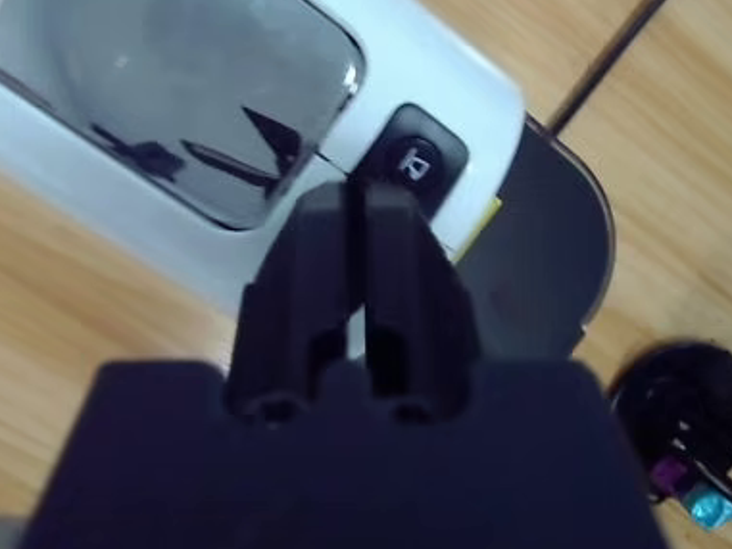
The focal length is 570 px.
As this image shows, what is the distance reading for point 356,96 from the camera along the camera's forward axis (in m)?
0.118

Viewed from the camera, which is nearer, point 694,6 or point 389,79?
point 389,79

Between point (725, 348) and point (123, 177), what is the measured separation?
1.366 feet

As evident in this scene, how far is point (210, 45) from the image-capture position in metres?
0.112

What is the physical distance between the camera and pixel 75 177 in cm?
12.2

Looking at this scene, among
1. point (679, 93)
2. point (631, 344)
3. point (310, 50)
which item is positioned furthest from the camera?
point (631, 344)

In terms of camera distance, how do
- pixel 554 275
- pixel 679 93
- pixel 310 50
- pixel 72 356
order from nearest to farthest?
pixel 310 50 < pixel 554 275 < pixel 72 356 < pixel 679 93

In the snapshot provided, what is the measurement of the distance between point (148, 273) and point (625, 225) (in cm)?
30.2

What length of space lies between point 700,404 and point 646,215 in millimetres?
133

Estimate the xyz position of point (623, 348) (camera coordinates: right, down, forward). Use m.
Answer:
(0.173, 0.049, 0.397)

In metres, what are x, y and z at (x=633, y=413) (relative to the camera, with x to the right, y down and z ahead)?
(0.176, 0.091, 0.393)

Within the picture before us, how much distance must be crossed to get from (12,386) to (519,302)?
0.300m

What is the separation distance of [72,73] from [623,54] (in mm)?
342

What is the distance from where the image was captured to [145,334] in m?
0.341

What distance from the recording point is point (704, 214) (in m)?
0.385

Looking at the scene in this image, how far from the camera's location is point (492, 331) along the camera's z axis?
0.193 metres

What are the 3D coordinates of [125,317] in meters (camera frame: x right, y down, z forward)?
(-0.143, 0.026, 0.336)

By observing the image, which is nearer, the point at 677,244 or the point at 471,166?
the point at 471,166

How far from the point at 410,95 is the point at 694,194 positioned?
332 millimetres

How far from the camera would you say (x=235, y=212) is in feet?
0.398

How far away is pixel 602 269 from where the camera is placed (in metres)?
0.194

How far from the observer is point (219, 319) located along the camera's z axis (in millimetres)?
346
